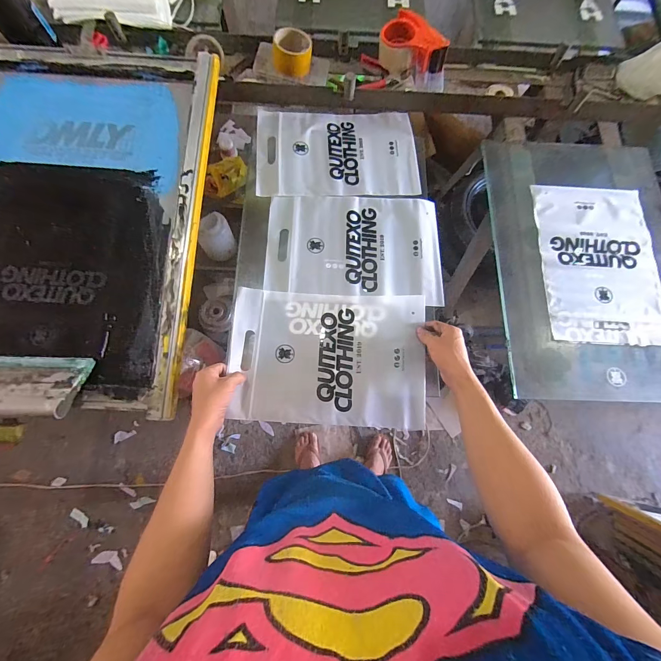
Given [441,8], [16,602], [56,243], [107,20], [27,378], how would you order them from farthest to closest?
[441,8] > [16,602] > [107,20] > [56,243] > [27,378]

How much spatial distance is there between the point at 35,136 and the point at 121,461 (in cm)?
120.0

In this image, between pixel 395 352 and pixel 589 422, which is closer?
pixel 395 352

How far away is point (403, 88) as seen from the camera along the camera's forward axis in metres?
0.738

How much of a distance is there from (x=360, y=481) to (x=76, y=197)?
780mm

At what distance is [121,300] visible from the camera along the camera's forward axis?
0.610m

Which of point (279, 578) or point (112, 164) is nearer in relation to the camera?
point (279, 578)

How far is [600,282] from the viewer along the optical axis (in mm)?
658

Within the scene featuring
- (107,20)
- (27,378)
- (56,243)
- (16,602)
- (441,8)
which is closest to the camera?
(27,378)

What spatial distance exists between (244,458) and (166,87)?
1.259 metres

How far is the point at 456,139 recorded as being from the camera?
4.549 feet

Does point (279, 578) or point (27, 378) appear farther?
point (27, 378)

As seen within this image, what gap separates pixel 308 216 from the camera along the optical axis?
682mm

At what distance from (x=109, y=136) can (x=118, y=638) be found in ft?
2.743

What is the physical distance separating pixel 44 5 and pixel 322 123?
73.8 cm

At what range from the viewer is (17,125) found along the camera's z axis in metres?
0.652

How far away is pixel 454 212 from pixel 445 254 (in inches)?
6.64

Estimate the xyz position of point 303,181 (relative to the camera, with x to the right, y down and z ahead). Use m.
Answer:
(-0.060, -0.330, 0.699)

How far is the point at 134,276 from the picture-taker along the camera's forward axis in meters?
0.615

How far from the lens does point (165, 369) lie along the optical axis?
0.563m

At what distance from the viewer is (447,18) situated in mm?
1676

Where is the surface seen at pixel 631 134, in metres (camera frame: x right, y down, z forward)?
(1.112, -0.724, 1.163)

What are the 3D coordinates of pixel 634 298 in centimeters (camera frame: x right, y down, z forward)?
(62.5, -6.6, 64.8)
